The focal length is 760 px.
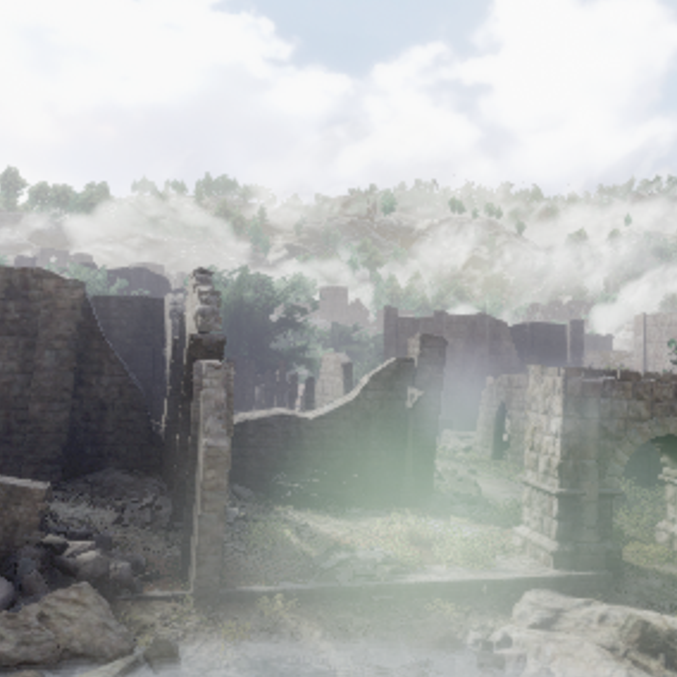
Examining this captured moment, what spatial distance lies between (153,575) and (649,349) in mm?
55163

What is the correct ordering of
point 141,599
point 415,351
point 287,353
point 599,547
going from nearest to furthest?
point 141,599 < point 599,547 < point 415,351 < point 287,353

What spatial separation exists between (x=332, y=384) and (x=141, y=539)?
2439 centimetres

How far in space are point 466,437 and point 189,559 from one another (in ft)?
138

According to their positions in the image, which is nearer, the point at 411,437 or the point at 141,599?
the point at 141,599

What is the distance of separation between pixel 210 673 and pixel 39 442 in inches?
567

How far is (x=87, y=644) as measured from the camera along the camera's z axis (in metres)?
16.6

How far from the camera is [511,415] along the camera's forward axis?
48873 millimetres

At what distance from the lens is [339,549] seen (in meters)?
22.4

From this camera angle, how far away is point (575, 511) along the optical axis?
22424 millimetres

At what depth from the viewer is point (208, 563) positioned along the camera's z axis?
19.3 meters

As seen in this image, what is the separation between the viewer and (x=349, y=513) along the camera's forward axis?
27.7m

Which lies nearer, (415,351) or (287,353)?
(415,351)

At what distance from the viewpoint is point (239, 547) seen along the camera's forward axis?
73.5 ft

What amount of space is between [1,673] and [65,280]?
15.8 meters

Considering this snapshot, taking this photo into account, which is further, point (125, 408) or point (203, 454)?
point (125, 408)

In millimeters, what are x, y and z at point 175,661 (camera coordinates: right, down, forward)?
(-3143, 6672, 16692)

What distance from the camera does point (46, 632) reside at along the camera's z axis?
16.5 metres

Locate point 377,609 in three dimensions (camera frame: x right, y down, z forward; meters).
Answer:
(1.18, 6.96, 19.76)

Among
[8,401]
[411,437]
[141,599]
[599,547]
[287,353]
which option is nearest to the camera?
[141,599]

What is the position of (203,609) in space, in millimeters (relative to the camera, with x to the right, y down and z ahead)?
(-2966, 6466, 19144)

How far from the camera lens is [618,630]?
18050mm

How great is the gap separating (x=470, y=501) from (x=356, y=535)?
848 centimetres
